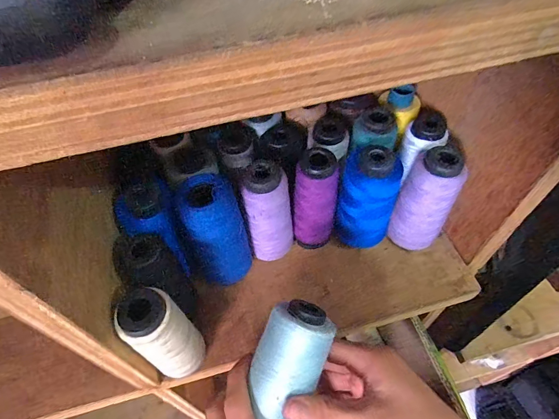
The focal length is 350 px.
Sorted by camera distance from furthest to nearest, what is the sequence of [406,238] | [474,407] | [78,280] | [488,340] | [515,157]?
1. [474,407]
2. [488,340]
3. [406,238]
4. [515,157]
5. [78,280]

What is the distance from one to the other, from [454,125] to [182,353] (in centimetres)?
31.5

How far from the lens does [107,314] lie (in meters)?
0.229

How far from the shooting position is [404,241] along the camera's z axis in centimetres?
37.0

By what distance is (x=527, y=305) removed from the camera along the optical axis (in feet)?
2.242

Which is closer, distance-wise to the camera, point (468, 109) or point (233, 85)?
point (233, 85)

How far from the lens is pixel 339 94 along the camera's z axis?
0.118 metres

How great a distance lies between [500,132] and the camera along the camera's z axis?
292mm

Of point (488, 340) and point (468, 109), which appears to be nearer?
point (468, 109)

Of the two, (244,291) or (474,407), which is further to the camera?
(474,407)

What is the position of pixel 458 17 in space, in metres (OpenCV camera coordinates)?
(0.054, -0.058, 0.108)

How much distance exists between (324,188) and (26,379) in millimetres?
313

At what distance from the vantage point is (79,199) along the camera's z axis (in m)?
0.229

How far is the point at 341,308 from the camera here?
355 mm

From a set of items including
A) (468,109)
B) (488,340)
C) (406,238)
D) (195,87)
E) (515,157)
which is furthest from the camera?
(488,340)

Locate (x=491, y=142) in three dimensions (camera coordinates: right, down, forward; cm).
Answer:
(17.9, -5.7, 30.4)

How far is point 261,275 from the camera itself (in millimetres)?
365

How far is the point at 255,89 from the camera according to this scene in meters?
0.109

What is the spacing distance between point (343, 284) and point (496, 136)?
0.190m

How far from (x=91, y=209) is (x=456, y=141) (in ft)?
1.058

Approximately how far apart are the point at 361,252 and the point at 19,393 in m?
0.345

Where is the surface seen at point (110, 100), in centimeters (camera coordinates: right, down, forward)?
(-4.7, -3.1, 9.8)

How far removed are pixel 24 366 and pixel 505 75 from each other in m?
0.467
